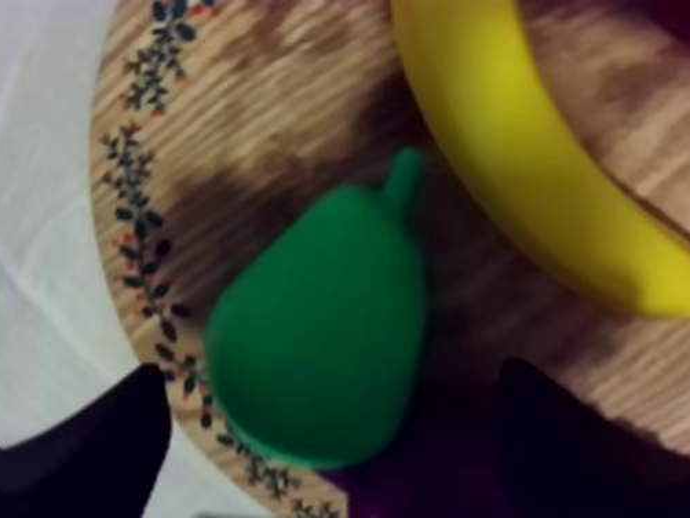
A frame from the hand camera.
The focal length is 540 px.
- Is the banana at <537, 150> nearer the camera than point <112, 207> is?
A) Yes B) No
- A
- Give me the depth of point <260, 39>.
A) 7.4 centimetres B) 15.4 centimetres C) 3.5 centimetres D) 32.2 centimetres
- B
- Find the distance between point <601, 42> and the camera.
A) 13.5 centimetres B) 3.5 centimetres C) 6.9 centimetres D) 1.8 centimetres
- A
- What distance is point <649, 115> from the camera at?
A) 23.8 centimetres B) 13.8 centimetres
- B
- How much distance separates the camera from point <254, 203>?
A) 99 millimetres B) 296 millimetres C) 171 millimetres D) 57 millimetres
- C
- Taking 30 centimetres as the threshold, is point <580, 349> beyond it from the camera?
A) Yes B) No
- B
